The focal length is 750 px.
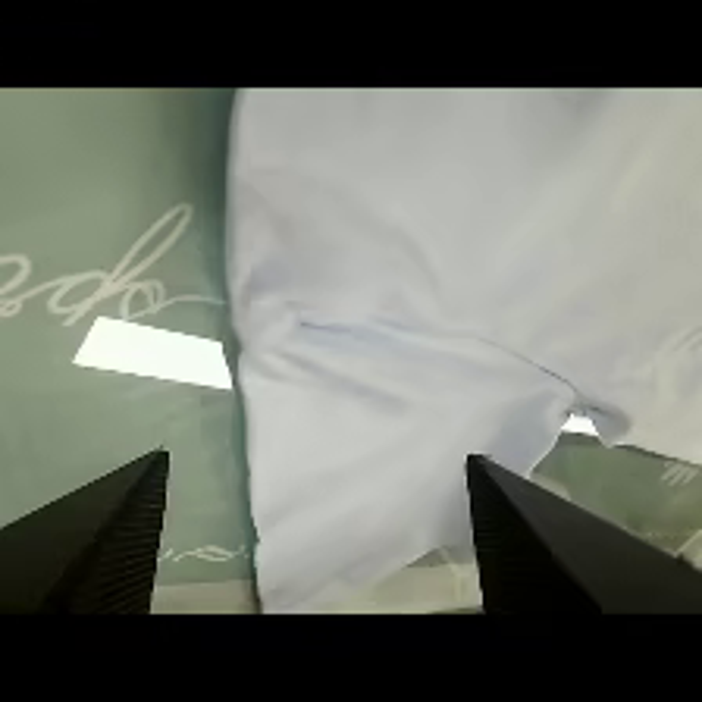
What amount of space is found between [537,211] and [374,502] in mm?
157

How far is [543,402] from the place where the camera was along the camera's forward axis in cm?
37.2

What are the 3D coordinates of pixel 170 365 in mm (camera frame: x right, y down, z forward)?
(-54, 1, 262)

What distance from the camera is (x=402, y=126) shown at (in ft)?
0.747

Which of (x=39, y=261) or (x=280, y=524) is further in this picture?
(x=280, y=524)

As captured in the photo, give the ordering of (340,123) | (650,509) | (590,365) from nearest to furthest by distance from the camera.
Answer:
(340,123), (590,365), (650,509)

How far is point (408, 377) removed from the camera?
308 millimetres

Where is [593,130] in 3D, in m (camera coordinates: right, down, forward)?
(0.095, -0.083, 0.267)

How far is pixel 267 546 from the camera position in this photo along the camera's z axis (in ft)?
1.138

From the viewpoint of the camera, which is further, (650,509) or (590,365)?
(650,509)

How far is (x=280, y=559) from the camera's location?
35.7 centimetres

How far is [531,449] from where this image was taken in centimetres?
39.7

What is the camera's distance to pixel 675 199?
0.317 m

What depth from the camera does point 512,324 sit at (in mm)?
318

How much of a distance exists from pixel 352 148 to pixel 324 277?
0.046m

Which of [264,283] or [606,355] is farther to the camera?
[606,355]

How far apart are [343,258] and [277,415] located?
71 mm

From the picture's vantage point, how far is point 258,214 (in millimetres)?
225

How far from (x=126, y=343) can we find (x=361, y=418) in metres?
0.105

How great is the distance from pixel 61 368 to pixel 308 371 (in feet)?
0.284

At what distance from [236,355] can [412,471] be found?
0.400 ft

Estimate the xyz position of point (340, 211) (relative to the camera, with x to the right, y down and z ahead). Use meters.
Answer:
(0.004, -0.048, 0.237)

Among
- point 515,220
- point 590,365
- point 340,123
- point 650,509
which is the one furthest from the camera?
point 650,509
